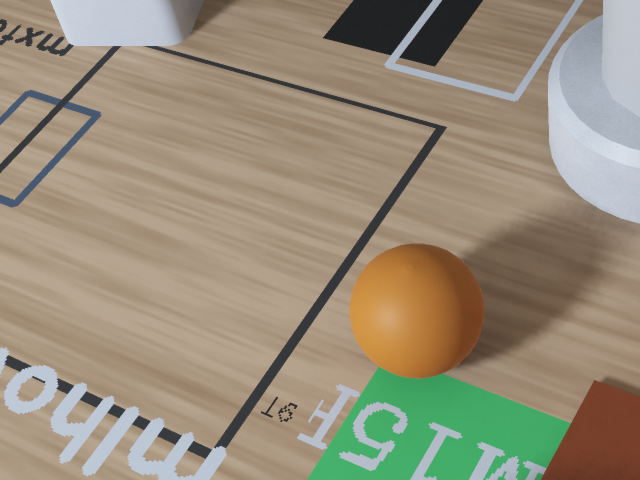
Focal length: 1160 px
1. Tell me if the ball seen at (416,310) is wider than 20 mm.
yes
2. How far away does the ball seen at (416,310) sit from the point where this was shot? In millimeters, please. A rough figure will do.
349 mm
